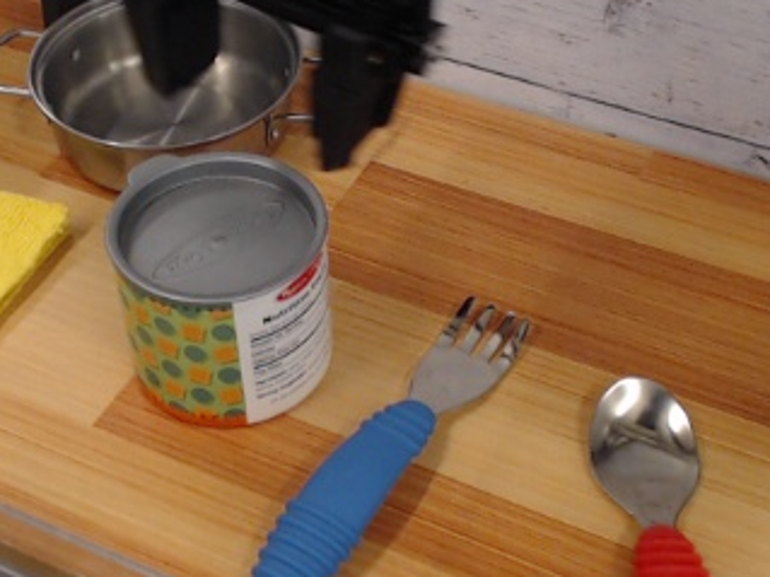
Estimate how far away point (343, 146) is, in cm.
38.3
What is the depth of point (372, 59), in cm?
35.8
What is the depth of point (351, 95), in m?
0.366
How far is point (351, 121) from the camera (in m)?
0.374
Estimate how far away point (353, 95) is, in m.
0.366
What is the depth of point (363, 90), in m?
0.364
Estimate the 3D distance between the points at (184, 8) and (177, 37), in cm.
0.8
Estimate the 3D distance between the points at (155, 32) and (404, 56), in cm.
7.4
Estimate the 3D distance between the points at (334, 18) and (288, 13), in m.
0.017
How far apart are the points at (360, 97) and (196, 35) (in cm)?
6.7
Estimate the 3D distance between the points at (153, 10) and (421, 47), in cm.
7.7
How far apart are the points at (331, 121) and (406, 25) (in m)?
0.035
